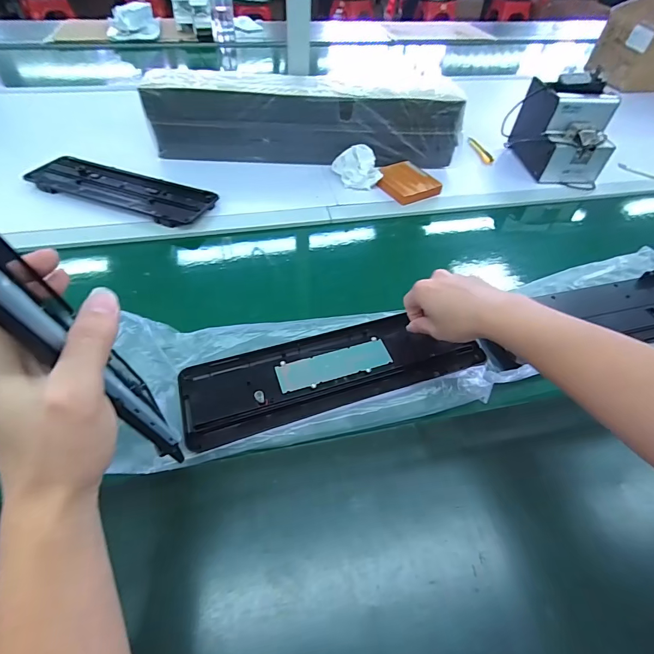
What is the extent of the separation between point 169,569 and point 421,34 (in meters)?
2.09

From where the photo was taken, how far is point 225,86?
2.321 feet

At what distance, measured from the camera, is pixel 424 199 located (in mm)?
743

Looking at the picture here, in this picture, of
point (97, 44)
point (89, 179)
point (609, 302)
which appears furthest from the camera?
point (97, 44)

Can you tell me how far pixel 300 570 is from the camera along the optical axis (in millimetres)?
327

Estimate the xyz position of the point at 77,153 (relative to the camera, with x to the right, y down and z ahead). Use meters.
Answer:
(-0.489, -0.340, 0.738)

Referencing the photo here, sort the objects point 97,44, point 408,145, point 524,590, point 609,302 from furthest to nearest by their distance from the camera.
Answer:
point 97,44 → point 408,145 → point 609,302 → point 524,590

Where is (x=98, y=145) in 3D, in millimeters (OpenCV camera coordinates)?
(-462, -368, 762)

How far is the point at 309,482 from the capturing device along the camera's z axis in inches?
14.64

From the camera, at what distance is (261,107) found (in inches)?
28.01

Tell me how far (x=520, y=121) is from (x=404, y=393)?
0.76 metres

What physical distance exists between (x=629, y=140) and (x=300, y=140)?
1.15m

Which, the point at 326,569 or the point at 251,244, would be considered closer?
the point at 326,569

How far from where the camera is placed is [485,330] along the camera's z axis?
36.8 centimetres

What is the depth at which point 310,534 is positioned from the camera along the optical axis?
1.131ft

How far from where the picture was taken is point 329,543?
34.1cm

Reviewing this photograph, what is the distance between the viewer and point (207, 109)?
2.371ft

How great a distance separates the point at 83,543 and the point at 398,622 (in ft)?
0.81

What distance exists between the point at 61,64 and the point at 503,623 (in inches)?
71.30

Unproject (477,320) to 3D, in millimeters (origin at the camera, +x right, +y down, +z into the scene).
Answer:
(149, -7, 372)

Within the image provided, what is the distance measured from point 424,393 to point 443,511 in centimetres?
11.7

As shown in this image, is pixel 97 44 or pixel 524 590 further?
pixel 97 44

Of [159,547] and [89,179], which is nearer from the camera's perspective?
[159,547]
